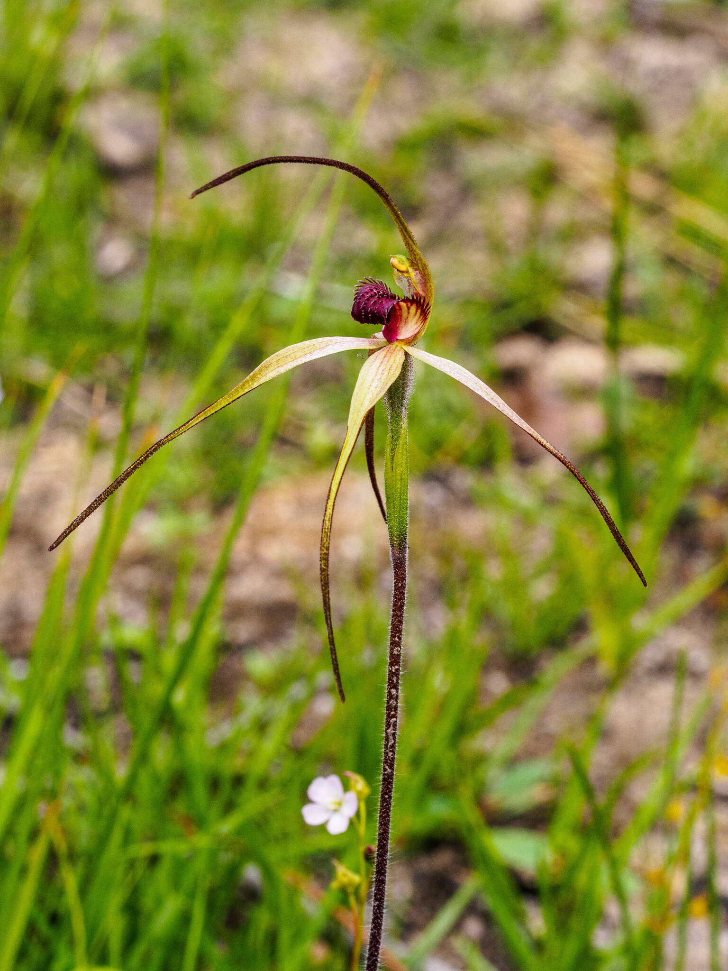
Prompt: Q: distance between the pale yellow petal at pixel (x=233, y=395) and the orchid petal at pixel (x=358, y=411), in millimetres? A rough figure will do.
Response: ~16 millimeters.

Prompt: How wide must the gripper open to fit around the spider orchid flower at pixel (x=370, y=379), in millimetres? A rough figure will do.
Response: ~77 millimeters.

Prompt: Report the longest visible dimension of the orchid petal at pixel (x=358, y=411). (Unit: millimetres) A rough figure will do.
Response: ~45 millimeters.

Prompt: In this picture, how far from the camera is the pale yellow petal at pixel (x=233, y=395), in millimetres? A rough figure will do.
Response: ~160 millimeters.

